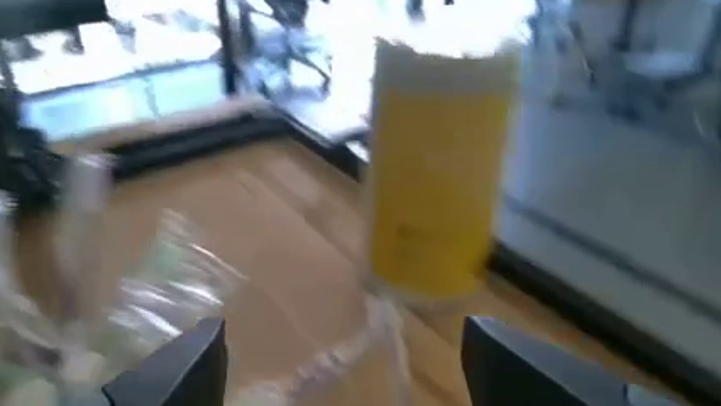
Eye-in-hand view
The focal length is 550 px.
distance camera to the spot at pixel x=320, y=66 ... 342 centimeters
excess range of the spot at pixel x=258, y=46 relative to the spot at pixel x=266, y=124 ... 249 centimeters
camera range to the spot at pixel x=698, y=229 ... 250 centimeters
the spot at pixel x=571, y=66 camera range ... 394 centimeters
